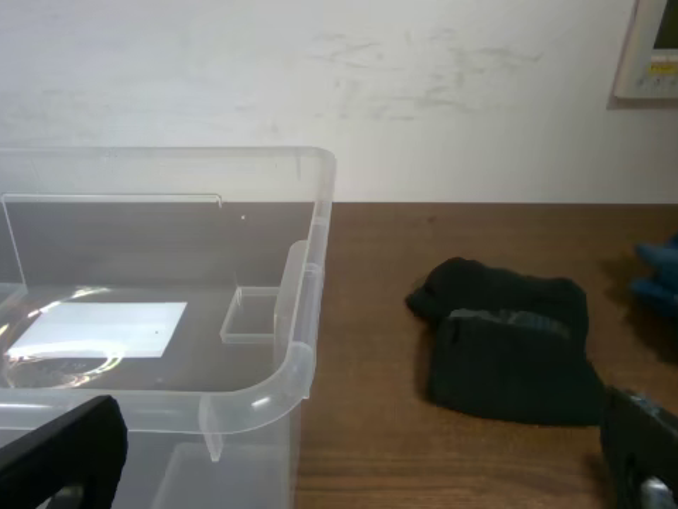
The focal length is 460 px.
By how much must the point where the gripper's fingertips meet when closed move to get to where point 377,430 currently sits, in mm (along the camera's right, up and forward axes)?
(25, -80, 204)

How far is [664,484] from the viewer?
71mm

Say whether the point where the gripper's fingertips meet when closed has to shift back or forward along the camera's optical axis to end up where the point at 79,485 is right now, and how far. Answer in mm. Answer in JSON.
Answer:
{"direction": "back", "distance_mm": 17}

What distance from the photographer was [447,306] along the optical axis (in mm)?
380

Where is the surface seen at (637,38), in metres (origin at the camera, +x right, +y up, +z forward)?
(0.350, 0.253, 0.528)

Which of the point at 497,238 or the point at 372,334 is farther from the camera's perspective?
the point at 497,238

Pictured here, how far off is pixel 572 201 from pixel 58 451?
2.235ft

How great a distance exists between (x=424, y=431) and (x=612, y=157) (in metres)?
0.499

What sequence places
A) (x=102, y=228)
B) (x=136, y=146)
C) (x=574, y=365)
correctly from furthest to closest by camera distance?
(x=136, y=146), (x=102, y=228), (x=574, y=365)

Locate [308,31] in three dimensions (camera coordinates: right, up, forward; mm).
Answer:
(-35, 260, 533)

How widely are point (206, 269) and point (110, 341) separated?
0.100 m

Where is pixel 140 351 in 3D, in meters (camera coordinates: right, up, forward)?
(-0.155, -0.076, 0.359)

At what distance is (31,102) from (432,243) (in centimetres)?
52.6

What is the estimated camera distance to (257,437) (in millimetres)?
189

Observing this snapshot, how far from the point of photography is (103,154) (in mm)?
376

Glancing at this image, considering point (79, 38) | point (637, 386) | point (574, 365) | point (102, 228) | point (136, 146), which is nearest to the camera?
point (574, 365)

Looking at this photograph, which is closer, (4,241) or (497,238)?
(4,241)

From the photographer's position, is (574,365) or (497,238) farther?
(497,238)

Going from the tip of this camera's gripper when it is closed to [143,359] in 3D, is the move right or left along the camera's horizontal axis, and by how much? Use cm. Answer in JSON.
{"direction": "left", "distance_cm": 15.0}

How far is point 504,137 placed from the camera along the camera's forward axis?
592mm

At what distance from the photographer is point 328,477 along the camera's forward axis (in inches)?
10.59

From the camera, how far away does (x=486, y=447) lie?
0.286 m

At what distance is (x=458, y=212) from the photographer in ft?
1.973

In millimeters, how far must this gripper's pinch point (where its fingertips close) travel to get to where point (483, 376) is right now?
237

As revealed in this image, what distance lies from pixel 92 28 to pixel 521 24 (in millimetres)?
501

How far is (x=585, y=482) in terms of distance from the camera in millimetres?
265

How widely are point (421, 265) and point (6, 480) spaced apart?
0.442 meters
